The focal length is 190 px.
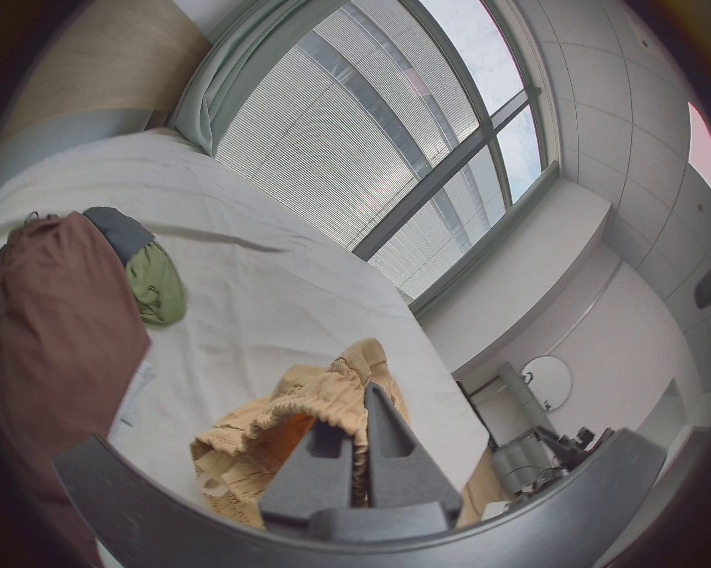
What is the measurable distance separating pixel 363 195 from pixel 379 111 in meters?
0.587

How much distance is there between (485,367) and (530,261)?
1.321 meters

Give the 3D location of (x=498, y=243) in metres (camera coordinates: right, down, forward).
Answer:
(1.612, -0.463, 1.813)

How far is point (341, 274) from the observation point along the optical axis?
0.934 m

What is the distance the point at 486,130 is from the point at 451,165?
0.521 meters

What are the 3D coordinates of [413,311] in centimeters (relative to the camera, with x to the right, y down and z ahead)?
(65.1, 30.4, 208.1)

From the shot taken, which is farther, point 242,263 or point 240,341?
point 242,263

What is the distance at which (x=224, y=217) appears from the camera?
1.687ft

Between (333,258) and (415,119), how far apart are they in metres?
1.152

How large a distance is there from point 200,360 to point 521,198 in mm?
2781

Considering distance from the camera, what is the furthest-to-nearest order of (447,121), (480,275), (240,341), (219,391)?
1. (480,275)
2. (447,121)
3. (240,341)
4. (219,391)

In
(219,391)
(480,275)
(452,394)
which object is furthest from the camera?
(480,275)

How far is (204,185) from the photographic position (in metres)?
0.536

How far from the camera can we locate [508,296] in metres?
1.622

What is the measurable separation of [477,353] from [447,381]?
1.043 meters

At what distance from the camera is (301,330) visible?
0.452 metres

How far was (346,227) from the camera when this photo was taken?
142.6 centimetres

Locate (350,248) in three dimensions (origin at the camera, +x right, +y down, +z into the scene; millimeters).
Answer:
(-36, -299, 1565)

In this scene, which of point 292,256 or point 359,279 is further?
point 359,279

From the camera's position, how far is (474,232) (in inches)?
72.03

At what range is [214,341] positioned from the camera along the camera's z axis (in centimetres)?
27.0

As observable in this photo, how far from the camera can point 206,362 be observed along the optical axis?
0.769ft

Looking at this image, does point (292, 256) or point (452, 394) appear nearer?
point (292, 256)
